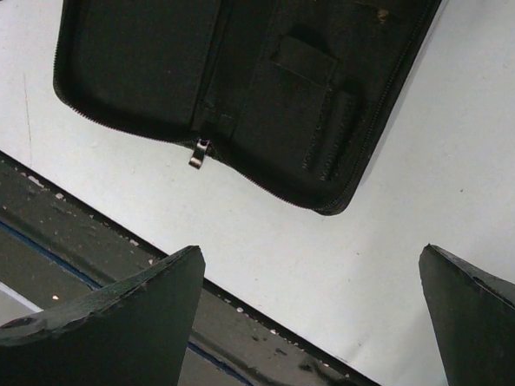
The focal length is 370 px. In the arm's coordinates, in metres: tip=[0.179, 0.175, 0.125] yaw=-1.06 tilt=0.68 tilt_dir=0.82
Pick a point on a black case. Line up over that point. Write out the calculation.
Black case: at (259, 82)
Going straight down, the gripper lands at: (346, 202)
Gap right in the image ≈ -0.060 m
Gap up in the image ≈ 0.075 m
Image right, in the arm's axes = (cos(yaw), sin(yaw)) = (cos(-1.06), sin(-1.06)) = (0.489, -0.872)
Image up, in the arm's axes = (-sin(yaw), cos(yaw)) = (0.872, 0.489)
Move = gap right × image right + gap up × image up = -0.060 × (0.489, -0.872) + 0.075 × (0.872, 0.489) = (0.036, 0.089) m
Target = tip + move = (0.179, 0.175) + (0.036, 0.089) = (0.215, 0.264) m
Distance to move = √(0.036² + 0.089²) = 0.096 m
Lined up before the move (within 0.02 m)? 0.096 ≥ 0.02, so no
